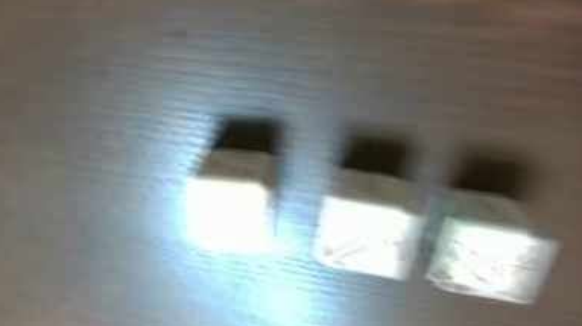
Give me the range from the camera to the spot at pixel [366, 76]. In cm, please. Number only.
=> 19.7
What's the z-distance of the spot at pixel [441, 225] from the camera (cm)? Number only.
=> 21.9
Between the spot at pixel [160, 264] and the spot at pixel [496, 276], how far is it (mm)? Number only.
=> 149
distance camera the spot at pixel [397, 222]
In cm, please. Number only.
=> 18.7
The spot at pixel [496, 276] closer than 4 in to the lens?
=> nope
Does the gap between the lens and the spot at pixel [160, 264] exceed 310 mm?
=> nope
